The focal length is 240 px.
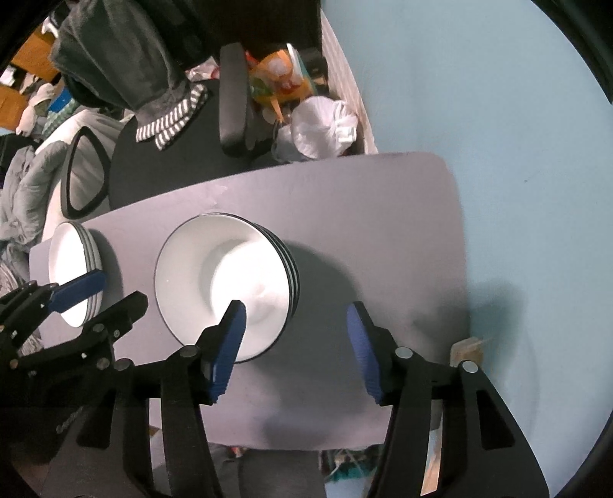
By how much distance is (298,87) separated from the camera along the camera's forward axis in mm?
625

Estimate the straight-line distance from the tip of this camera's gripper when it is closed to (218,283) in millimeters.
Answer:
120

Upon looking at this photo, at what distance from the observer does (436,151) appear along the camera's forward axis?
0.25 m

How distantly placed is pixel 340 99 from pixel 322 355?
846 mm

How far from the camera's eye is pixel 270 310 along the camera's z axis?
0.20m

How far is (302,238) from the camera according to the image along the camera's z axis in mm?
251

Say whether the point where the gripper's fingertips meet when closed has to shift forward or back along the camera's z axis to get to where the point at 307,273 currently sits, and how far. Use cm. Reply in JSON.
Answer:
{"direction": "forward", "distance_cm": 12.1}

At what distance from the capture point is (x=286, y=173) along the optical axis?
25.3 cm

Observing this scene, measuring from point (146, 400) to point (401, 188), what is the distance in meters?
0.28

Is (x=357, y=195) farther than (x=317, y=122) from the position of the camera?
No

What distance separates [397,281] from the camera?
23.9cm

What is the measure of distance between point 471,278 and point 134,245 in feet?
1.45

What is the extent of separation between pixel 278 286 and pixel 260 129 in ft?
2.30

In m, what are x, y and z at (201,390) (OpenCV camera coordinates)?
(-0.034, 0.049, 0.067)

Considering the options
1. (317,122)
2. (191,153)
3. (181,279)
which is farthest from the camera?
(317,122)

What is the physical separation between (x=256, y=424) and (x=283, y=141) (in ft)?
2.35

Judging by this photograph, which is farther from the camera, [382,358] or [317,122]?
[317,122]

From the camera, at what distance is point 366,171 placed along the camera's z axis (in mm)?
243

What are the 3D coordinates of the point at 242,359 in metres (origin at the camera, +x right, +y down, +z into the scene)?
(-0.040, 0.081, 0.156)

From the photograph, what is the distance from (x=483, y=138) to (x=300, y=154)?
1.867 ft

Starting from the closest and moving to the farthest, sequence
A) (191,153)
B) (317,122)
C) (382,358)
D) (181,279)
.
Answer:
1. (382,358)
2. (181,279)
3. (191,153)
4. (317,122)

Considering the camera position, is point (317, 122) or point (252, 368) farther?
point (317, 122)

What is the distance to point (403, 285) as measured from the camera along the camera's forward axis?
23.8 centimetres

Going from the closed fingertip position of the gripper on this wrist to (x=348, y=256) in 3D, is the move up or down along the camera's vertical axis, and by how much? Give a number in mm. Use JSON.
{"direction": "up", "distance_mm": 28}

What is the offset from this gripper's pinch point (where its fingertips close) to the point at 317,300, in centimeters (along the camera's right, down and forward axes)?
(2.0, 1.9, 12.0)

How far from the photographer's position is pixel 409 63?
0.731 feet

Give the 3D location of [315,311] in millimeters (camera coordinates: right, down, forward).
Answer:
(19, 68, 249)
